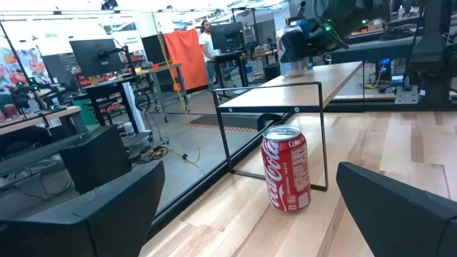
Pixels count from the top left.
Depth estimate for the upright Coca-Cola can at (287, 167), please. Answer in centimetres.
31.5 centimetres

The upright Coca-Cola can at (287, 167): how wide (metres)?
0.061 metres

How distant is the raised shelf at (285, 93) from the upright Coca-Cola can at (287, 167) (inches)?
6.4 inches

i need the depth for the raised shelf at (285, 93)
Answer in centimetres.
42.3 centimetres

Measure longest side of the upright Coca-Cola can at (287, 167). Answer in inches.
5.1 inches

